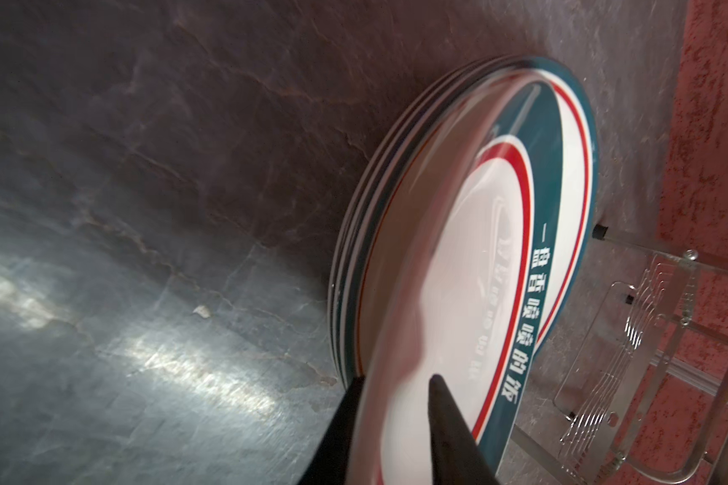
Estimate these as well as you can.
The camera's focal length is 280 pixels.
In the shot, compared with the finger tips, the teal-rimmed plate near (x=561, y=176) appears higher.
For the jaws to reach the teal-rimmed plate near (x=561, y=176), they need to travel 9.8 cm right, 3.8 cm up and 10.4 cm forward.
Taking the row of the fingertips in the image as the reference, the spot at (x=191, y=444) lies below it.
